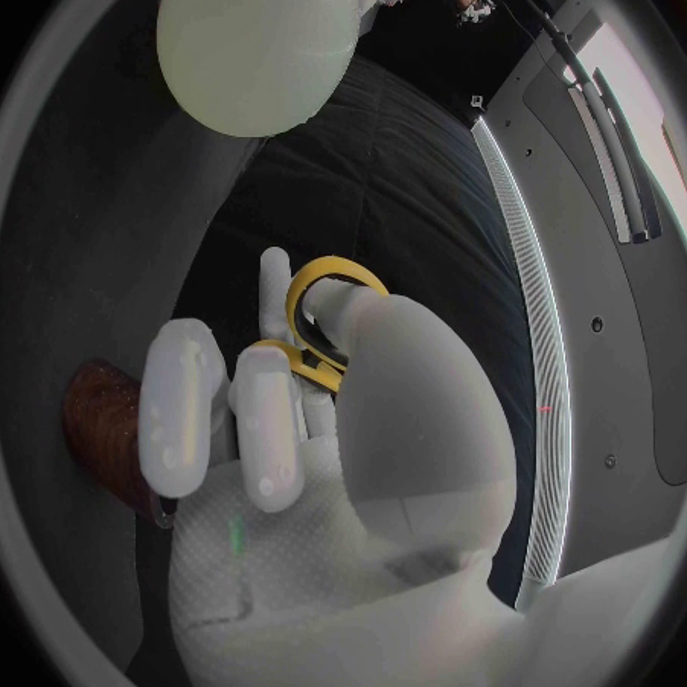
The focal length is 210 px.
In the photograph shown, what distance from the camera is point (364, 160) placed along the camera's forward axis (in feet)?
2.811

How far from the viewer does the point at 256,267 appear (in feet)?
1.776

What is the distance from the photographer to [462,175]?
123.3cm

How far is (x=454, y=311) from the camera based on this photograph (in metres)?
0.837

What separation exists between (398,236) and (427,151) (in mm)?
867

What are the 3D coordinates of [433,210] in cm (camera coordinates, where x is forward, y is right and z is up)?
(95.2, 48.3, 56.8)

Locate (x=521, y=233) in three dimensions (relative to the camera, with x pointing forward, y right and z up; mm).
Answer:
(1166, 1409, 685)

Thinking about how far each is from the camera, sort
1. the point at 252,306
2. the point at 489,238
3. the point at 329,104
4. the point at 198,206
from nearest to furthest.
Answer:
1. the point at 198,206
2. the point at 252,306
3. the point at 329,104
4. the point at 489,238

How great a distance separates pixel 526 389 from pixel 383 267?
1.065 meters

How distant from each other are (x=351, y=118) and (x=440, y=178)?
0.649 m

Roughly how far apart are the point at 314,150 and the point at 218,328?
0.736 meters

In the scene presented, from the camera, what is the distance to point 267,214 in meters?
0.600

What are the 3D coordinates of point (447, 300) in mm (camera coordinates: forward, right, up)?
(831, 457, 149)

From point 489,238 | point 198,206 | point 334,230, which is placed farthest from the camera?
point 489,238

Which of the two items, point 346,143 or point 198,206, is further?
point 346,143

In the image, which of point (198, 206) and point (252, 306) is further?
point (252, 306)

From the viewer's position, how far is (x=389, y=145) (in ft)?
3.195

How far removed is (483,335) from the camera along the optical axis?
88.2 centimetres

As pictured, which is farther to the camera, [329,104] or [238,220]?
[329,104]

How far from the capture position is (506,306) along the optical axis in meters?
1.025

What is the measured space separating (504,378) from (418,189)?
938 millimetres

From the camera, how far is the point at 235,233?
0.547 metres

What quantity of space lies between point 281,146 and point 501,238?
1573 mm
